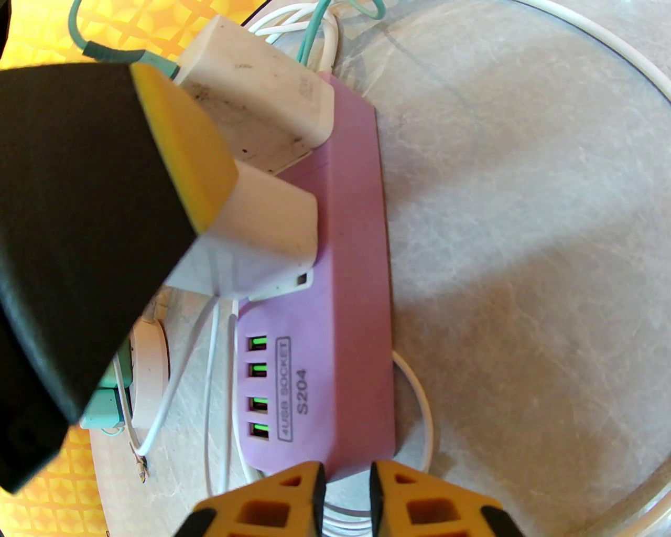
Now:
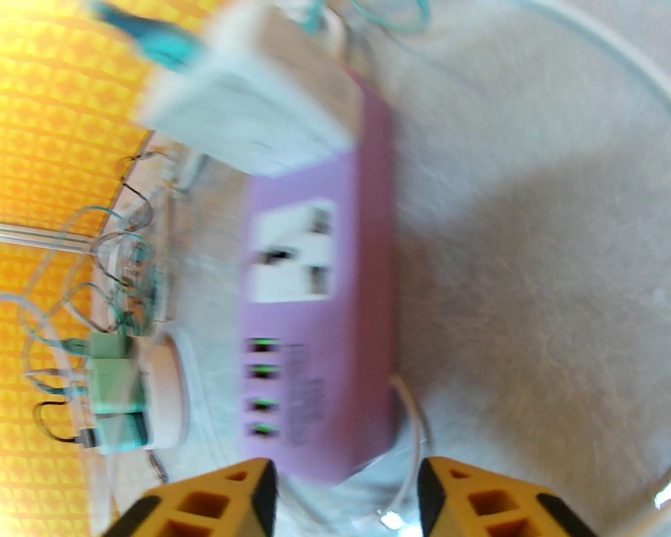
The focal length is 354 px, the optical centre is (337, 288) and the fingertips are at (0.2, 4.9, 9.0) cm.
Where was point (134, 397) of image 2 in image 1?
[117, 372]
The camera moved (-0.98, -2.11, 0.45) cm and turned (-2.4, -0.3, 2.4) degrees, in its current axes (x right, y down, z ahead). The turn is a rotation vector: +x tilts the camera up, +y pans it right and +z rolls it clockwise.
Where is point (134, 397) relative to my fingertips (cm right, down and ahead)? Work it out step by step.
In image 1: (117, 372)
Lens distortion: too large to triangulate
Depth by eye ≈ 22.4 cm
Right of the camera ≈ -15.4 cm
Down from the camera ≈ 8.3 cm
Offset = (right, down, depth) − fingertips = (-15.4, 8.3, 22.4) − (0.2, 4.9, 9.0) = (-15.6, 3.4, 13.4) cm
If I closed now, would that point be between the fingertips? no
